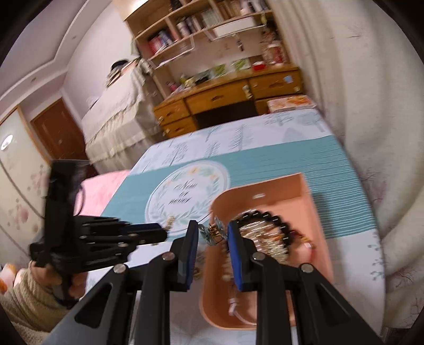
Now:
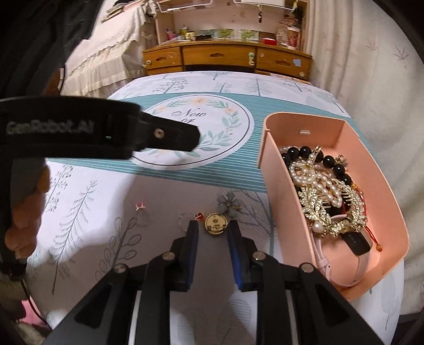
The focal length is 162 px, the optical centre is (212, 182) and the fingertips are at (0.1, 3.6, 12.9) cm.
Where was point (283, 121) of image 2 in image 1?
[234, 195]
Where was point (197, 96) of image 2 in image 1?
[192, 166]
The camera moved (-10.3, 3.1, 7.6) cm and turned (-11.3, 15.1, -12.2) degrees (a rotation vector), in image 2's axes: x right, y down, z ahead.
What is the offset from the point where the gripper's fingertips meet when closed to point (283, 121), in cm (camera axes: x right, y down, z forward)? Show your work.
Match in image 1: (234, 195)
Lens distortion: too large to triangulate
Depth by eye ≈ 15.1 cm
Right of the camera ≈ 7.5 cm
Down from the camera ≈ -6.4 cm
From the fingertips = (right, down, depth) - fingertips = (7.5, -6.4, 15.1) - (0.1, 3.6, 12.9) = (7.4, -10.0, 2.2) cm
Between the fingers? no
